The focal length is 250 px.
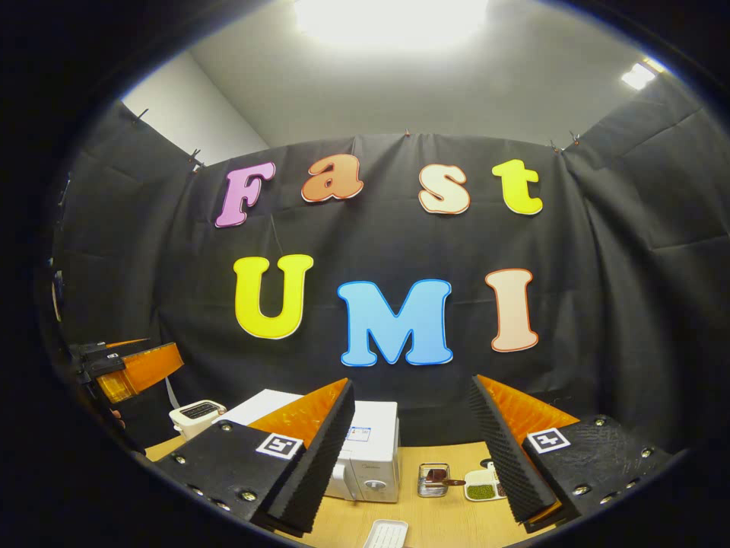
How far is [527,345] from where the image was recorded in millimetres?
608

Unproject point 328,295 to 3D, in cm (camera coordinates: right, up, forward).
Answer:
(-11.0, -7.3, 72.8)

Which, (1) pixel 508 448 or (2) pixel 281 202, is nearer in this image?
(1) pixel 508 448

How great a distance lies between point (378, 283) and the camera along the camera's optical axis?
71.7 cm

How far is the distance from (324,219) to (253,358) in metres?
0.571

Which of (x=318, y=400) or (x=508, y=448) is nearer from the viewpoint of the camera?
(x=508, y=448)

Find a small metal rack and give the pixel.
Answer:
(433, 479)

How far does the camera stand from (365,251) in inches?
29.19

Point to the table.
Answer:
(442,517)

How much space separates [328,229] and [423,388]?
2.055 ft

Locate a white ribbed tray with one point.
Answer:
[385, 533]

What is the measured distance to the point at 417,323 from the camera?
0.681 meters

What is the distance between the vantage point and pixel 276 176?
83.6cm

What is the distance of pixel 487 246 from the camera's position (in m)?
0.697

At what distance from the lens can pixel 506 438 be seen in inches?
2.52

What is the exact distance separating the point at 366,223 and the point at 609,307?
2.902ft

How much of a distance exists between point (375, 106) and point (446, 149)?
1.210 m

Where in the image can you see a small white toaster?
(195, 418)

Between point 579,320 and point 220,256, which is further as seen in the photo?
point 220,256

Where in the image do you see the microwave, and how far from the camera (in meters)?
[370,453], 0.336 meters

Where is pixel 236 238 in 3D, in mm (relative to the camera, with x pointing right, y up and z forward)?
(-480, 146, 798)

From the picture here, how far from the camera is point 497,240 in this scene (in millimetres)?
695
